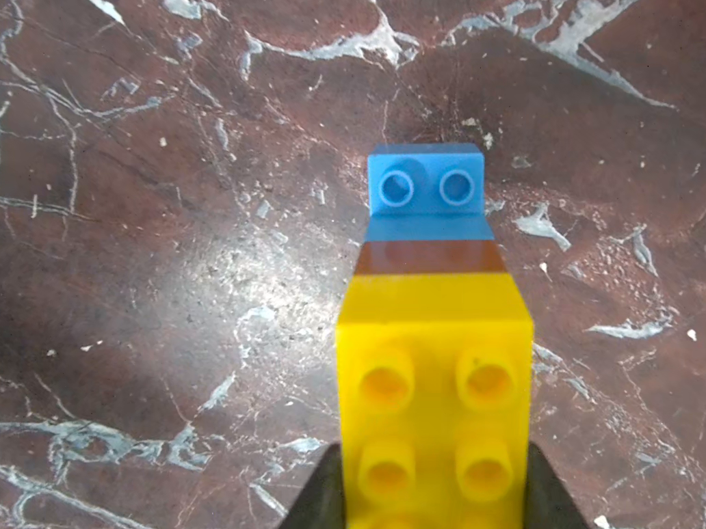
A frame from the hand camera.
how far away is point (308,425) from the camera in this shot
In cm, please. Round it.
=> 23 cm
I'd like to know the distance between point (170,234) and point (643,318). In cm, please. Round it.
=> 20 cm
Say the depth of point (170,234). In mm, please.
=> 202 mm
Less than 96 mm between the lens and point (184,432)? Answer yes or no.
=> no
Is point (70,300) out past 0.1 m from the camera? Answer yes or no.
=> yes
